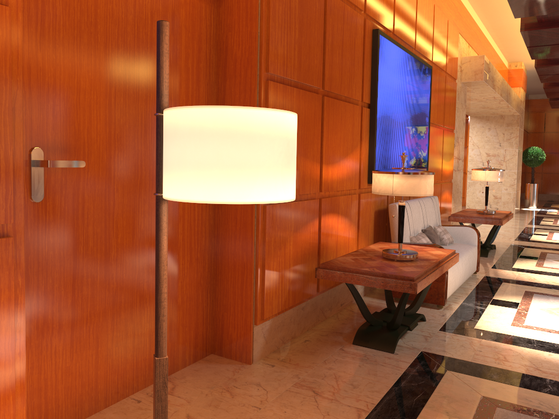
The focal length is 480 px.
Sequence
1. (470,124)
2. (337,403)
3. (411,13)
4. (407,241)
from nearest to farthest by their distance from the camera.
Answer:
(337,403) → (407,241) → (411,13) → (470,124)

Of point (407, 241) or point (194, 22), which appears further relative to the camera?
point (407, 241)

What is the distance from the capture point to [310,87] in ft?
11.8

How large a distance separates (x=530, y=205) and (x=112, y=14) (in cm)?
1548

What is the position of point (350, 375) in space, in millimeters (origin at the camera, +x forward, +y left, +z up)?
(3027, -446, -1158)

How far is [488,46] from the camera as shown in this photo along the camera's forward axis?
10.4 m

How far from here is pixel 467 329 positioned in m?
3.92

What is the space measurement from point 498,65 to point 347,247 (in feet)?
30.9

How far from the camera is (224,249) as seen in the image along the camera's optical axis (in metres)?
3.22

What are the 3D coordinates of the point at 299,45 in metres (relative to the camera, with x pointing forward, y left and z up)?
(3.38, -0.14, 1.01)

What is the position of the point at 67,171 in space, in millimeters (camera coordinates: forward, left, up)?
(2306, 1008, 91)

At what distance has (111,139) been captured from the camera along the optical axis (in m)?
2.51

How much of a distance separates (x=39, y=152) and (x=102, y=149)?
1.15 ft

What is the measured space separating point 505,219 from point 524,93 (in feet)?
29.2

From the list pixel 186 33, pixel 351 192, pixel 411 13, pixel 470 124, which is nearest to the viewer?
pixel 186 33

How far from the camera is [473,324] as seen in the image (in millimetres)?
4041

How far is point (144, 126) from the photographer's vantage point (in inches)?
106

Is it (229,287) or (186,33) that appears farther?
(229,287)

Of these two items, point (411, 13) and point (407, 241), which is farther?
point (411, 13)

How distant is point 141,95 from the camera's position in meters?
2.67

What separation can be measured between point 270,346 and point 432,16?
493 centimetres

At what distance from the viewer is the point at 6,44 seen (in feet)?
5.46

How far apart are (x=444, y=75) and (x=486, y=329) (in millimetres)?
4249
